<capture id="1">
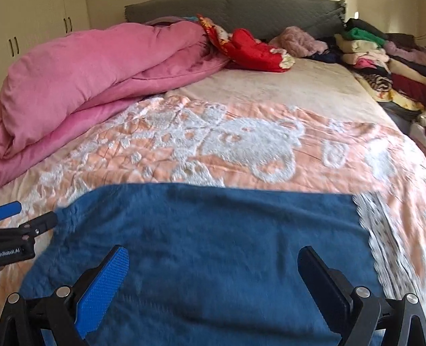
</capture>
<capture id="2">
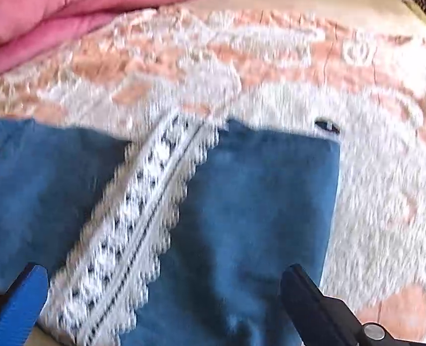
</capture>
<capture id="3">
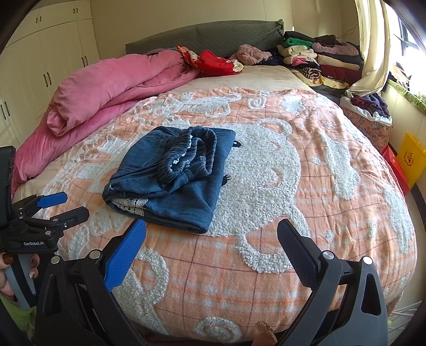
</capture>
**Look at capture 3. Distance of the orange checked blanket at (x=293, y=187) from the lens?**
~0.233 metres

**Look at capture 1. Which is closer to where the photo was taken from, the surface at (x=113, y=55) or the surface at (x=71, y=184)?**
the surface at (x=71, y=184)

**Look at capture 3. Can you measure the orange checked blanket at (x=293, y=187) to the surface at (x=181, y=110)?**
~0.442 metres

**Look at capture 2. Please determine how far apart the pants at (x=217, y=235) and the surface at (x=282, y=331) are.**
~0.074 metres

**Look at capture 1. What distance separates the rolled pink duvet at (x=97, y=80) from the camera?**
~0.415 metres

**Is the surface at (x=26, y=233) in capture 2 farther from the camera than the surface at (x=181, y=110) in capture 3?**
no

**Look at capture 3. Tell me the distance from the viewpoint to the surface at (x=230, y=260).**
~0.177 metres

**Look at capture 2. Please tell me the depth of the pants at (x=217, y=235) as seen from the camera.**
~0.193 metres

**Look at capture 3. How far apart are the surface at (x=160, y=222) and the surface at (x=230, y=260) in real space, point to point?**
~0.108 metres

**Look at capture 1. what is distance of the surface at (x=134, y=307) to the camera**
~0.171 metres

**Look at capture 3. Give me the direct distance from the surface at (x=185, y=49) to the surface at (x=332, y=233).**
~1.473 metres

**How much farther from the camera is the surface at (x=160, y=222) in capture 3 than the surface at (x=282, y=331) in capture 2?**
0.055 metres

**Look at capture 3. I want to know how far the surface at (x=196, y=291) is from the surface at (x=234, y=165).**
~0.206 metres

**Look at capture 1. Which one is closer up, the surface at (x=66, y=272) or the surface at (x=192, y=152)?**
the surface at (x=66, y=272)

